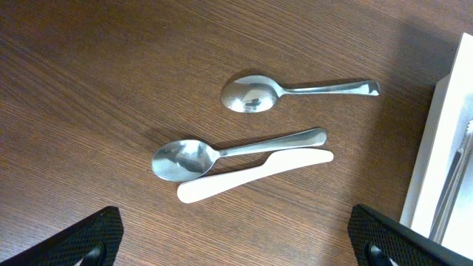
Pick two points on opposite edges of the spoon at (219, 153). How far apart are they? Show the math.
Actual size ≈ 19.2 cm
Opposite edges: (151, 165), (326, 136)
Apparent size = √((326 − 151)² + (165 − 136)²) = 177 px
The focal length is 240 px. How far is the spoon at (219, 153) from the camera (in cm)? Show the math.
Depth = focal length × actual size ÷ apparent size = 240 × 19.2 ÷ 177 = 26.0 cm
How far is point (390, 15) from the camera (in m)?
0.307
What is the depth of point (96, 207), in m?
0.245
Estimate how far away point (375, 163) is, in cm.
27.8
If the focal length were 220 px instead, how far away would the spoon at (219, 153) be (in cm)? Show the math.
Depth = focal length × actual size ÷ apparent size = 220 × 19.2 ÷ 177 = 23.9 cm
